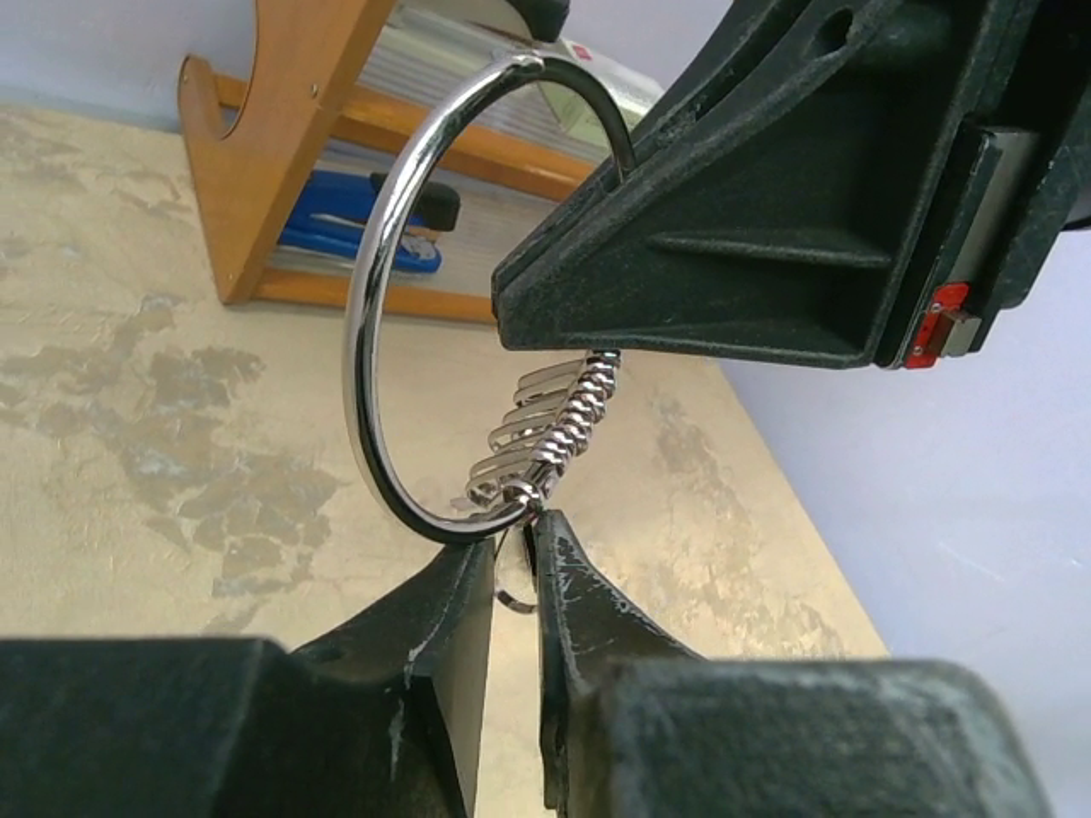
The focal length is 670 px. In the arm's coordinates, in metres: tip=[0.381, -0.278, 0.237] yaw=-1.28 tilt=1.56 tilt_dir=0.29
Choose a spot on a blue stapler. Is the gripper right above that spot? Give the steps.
Blue stapler: pixel (331, 212)
Where the gripper would land: (517, 526)
Gap right in the picture ≈ -0.050 m
Gap up in the picture ≈ 0.310 m
Picture right, in the arm's axes = (cos(yaw), sin(yaw)) = (cos(-1.28), sin(-1.28)) = (0.287, -0.958)
Picture up, in the arm's axes = (-sin(yaw), cos(yaw)) = (0.958, 0.287)
Move = gap right · picture right + gap up · picture up = -0.050 · (0.287, -0.958) + 0.310 · (0.958, 0.287) = (0.283, 0.137) m
Target = tip + move = (0.381, -0.278) + (0.283, 0.137) = (0.664, -0.141) m
Length of the move = √(0.283² + 0.137²) = 0.314 m
Lined up (within 0.02 m)? 0.314 ≥ 0.02, so no
